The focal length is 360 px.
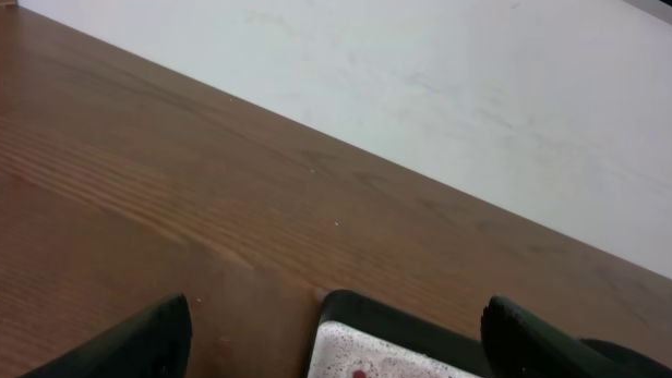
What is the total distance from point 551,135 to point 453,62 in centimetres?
20.7

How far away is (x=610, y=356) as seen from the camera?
1.247 ft

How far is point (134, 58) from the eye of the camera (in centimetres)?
54.8

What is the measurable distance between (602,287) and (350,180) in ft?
1.419

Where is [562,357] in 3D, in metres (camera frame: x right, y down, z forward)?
(0.041, 0.031, 0.064)

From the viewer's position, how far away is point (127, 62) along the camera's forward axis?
0.529 m

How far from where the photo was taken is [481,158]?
60.0 cm

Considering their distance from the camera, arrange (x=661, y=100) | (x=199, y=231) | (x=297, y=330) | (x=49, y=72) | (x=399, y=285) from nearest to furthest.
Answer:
(x=297, y=330) → (x=199, y=231) → (x=399, y=285) → (x=49, y=72) → (x=661, y=100)

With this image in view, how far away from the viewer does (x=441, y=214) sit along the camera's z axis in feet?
1.749

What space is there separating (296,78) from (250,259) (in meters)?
0.338

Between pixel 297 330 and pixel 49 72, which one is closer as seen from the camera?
pixel 297 330

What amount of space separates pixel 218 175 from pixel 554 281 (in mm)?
482

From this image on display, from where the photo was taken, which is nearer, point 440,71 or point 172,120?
point 172,120

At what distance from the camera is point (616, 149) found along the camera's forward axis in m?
0.574

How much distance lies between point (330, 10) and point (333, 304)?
0.415 m

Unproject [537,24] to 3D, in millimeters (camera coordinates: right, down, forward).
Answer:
(284, -233, 494)

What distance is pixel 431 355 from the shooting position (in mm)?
292

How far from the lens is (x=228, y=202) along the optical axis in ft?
1.212

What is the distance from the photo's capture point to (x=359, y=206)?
461mm

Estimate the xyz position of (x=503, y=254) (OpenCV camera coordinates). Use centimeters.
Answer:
(24.1, 9.5, 50.9)

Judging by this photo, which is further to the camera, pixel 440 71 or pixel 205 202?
pixel 440 71

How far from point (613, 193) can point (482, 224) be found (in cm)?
26.6

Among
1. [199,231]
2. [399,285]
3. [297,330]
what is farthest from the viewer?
[399,285]
